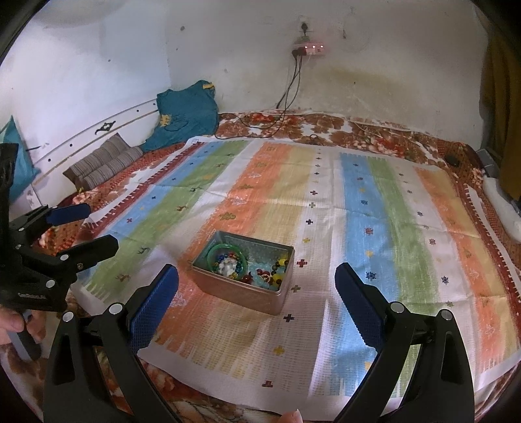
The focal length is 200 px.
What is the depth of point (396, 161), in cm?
68.3
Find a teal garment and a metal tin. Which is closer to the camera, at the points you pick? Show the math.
Teal garment: pixel (189, 113), depth ≈ 100.1 cm
Metal tin: pixel (257, 298), depth ≈ 26.4 cm
Comparison: 26.4 < 100.1
Closer: metal tin
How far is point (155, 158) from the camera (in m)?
0.81
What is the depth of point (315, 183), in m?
0.56
